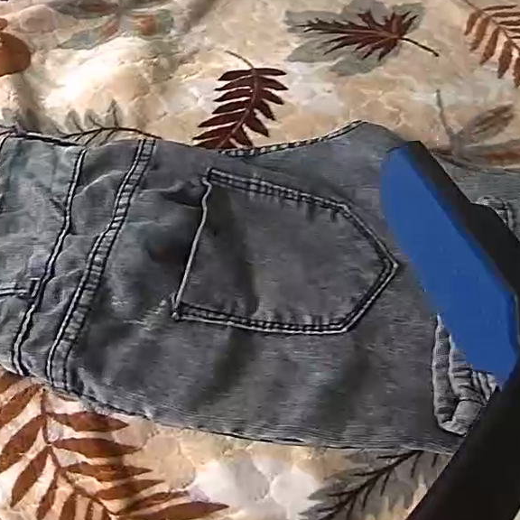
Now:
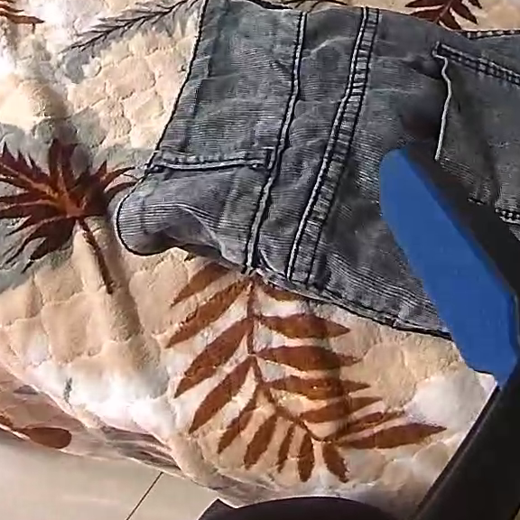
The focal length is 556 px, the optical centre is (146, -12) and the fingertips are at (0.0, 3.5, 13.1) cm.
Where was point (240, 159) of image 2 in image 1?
[11, 288]
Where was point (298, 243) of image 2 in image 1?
[51, 359]
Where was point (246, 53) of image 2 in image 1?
[30, 192]
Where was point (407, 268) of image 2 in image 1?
[156, 374]
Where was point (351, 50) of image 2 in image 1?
[118, 185]
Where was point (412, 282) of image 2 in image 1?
[153, 389]
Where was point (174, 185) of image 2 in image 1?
out of view
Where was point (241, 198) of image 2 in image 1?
[8, 322]
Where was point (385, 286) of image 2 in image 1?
[127, 394]
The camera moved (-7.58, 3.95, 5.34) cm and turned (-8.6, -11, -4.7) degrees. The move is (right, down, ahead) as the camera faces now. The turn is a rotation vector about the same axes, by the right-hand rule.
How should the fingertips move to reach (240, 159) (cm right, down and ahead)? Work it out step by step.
Same point in image 1: (11, 288)
Lens distortion: too large to triangulate
Estimated depth ~ 24.9 cm
Right of the camera ~ 4.4 cm
Down from the camera ~ 8.0 cm
Offset = (right, down, depth) - fingertips = (4.4, 8.0, 24.9) - (0.0, 3.5, 13.1) = (4.4, 4.5, 11.8) cm
Between the fingers? no
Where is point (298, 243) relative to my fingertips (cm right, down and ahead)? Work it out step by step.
Same point in image 1: (51, 359)
Lens distortion: too large to triangulate
Estimated depth ~ 20.5 cm
Right of the camera ~ 6.3 cm
Down from the camera ~ 10.4 cm
Offset = (right, down, depth) - fingertips = (6.3, 10.4, 20.5) - (0.0, 3.5, 13.1) = (6.3, 6.9, 7.4) cm
Between the fingers? no
